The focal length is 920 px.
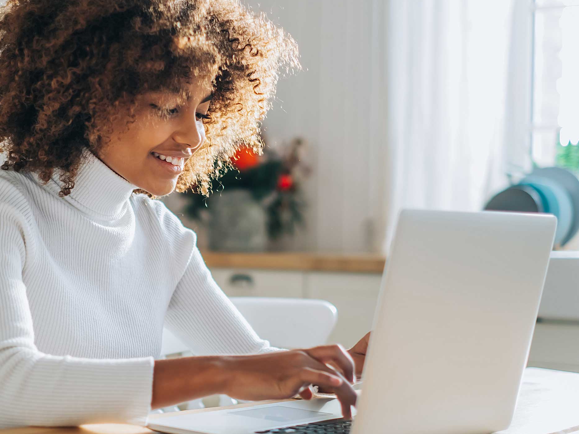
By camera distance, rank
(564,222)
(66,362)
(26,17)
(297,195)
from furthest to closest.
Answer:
(297,195)
(564,222)
(26,17)
(66,362)

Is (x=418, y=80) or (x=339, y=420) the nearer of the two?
(x=339, y=420)

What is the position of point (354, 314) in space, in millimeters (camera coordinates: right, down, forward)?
(183, 276, 2619)

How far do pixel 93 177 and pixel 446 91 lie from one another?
1.94 m

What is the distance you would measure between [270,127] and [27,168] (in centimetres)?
224

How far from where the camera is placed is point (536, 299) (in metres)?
0.87

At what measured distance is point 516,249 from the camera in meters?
0.82

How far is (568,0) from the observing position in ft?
9.53

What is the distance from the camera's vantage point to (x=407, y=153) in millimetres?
3024

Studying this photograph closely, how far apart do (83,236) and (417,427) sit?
21.3 inches

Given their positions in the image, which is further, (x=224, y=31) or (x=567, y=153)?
(x=567, y=153)

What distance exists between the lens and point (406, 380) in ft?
2.45

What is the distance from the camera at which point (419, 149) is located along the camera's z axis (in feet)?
9.84

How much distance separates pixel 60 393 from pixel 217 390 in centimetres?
15

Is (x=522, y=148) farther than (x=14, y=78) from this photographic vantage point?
Yes

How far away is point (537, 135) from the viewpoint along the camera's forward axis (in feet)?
9.68

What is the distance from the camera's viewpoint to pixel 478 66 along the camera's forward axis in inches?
114

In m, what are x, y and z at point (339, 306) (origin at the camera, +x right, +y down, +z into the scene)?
(0.14, 0.26, 2.65)

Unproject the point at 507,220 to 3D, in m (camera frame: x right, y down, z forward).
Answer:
(0.19, 0.00, 0.81)

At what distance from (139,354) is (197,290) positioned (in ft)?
0.54

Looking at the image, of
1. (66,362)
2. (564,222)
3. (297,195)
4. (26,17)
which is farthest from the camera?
(297,195)

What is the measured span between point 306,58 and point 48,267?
7.65 ft

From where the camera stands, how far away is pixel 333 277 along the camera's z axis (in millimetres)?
2669
